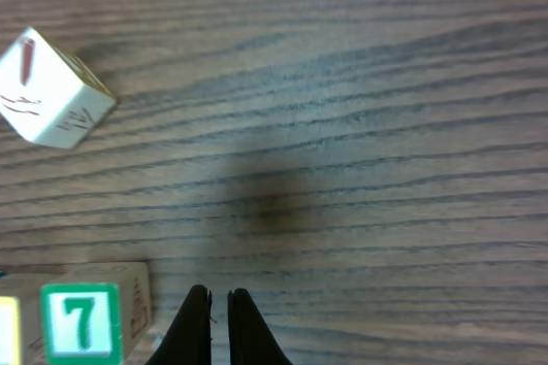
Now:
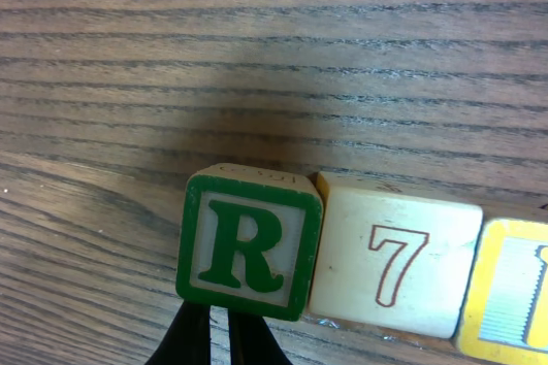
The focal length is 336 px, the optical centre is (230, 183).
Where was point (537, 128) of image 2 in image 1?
[52, 225]
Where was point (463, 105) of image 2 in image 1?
[13, 218]
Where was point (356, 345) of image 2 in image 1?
out of view
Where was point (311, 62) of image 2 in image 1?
out of view
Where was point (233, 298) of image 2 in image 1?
moved
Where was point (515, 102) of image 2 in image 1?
[37, 212]
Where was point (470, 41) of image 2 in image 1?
[7, 182]
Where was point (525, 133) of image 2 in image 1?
[47, 229]
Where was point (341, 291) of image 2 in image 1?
out of view
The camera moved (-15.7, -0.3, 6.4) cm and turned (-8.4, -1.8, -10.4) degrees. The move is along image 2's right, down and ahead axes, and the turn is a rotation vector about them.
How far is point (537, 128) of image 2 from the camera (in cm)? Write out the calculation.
In image 1: (52, 225)
Lens distortion: small
With the camera's turn undone = (52, 225) rotated by (8.4, 1.8, 10.4) degrees = (65, 144)
Parallax in x = 65 - 537 = -472 px
Pixels from centre = 65 - 230 = -165 px
Depth = (focal length * move right - pixels from centre * move ahead) / parallax = (336 * (-15.7) - (-165) * 6.4) / (-472) = (-5275.2 - (-1056)) / (-472) = -4219.2 / (-472) = 8.9 cm
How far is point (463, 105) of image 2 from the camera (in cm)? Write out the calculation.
In image 1: (13, 218)
Lens distortion: small
With the camera's turn undone = (13, 218) rotated by (8.4, 1.8, 10.4) degrees = (29, 131)
Parallax in x = 29 - 463 = -434 px
Pixels from centre = 29 - 230 = -201 px
Depth = (focal length * move right - pixels from centre * move ahead) / parallax = (336 * (-15.7) - (-201) * 6.4) / (-434) = (-5275.2 - (-1286.4)) / (-434) = -3988.8 / (-434) = 9.2 cm
